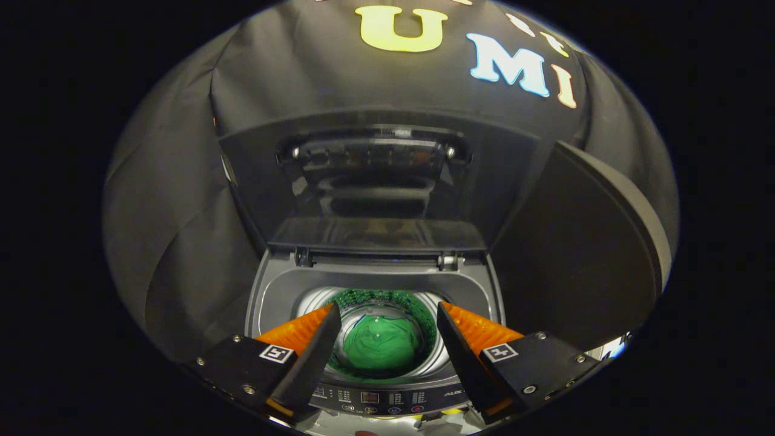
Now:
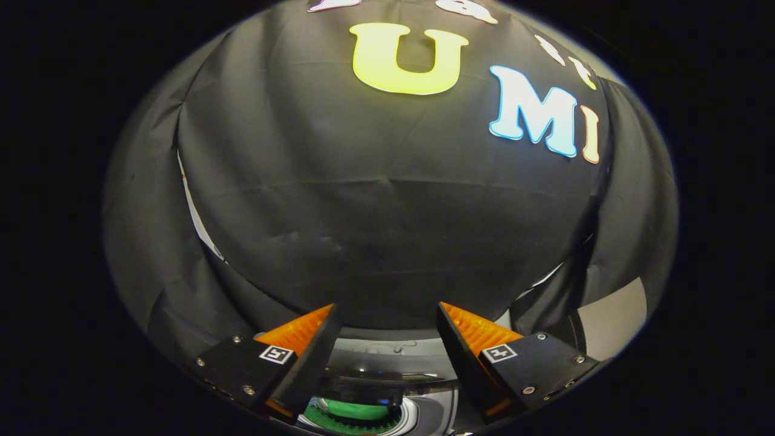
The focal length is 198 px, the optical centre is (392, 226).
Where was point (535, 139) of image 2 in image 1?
[510, 81]
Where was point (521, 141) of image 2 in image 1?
[498, 82]
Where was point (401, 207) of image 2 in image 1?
hidden
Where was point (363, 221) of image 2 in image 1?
hidden
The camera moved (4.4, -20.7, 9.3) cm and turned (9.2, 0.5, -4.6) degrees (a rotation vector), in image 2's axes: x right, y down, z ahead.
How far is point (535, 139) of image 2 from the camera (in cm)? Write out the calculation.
In image 1: (510, 81)
Lens distortion: too large to triangulate
Depth ≈ 45.1 cm
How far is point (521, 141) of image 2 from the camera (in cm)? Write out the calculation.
In image 1: (498, 82)
Lens distortion: too large to triangulate
Depth ≈ 46.5 cm
